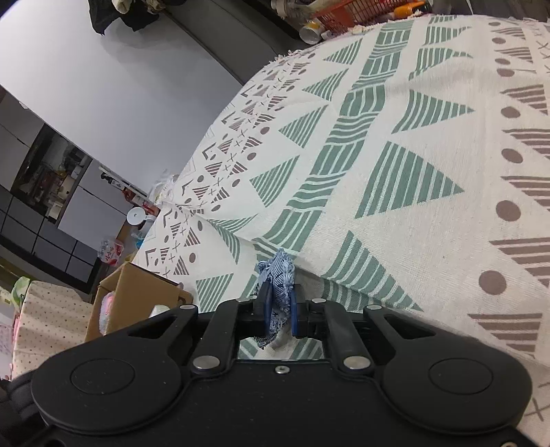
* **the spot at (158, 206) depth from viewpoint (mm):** 1199
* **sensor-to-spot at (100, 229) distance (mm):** 2126
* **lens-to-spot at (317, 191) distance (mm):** 230
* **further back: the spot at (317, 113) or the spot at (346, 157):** spot at (317, 113)
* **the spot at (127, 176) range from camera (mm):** 1205
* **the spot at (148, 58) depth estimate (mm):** 1073
